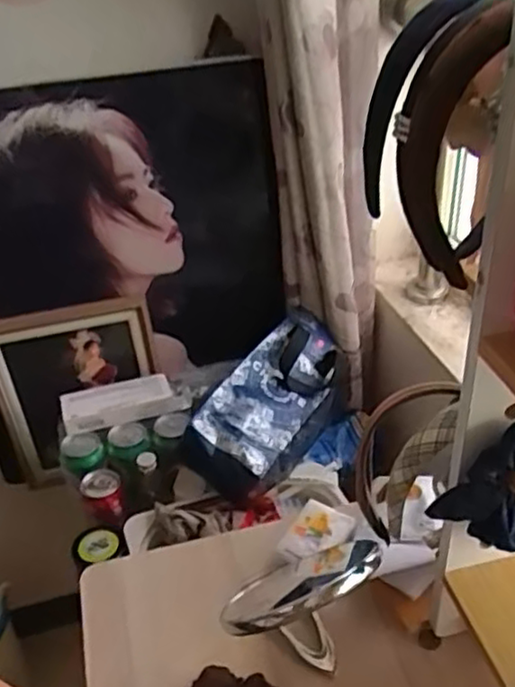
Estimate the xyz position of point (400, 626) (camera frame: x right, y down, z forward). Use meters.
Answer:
(0.133, 0.263, 0.613)

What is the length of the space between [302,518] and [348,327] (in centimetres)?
43.2

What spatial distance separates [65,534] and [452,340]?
27.77 inches

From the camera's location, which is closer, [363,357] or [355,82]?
[355,82]

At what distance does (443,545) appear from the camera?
598mm

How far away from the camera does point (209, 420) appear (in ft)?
2.978

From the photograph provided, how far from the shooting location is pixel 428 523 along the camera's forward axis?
2.145ft

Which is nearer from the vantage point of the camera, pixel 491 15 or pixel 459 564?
pixel 491 15

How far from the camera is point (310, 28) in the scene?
83.9 cm

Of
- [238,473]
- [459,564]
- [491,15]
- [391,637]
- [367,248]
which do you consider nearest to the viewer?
[491,15]

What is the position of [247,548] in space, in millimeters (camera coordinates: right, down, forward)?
(-10, 209, 676)

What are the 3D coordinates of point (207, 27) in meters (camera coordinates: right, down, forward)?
(-0.069, -0.432, 0.993)

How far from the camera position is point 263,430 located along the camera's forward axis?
3.028 ft

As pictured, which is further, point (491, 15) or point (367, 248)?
point (367, 248)

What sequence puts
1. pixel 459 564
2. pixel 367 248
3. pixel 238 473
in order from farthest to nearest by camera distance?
pixel 367 248, pixel 238 473, pixel 459 564

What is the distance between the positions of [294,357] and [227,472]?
0.205 metres

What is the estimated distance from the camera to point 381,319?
111.0 centimetres

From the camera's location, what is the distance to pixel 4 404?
1.089 m

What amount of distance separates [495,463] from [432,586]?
0.209 metres

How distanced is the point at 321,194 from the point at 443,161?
1.658 feet

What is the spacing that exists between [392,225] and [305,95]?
0.355 meters

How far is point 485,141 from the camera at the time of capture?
0.420 m

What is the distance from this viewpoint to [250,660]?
1.957 ft
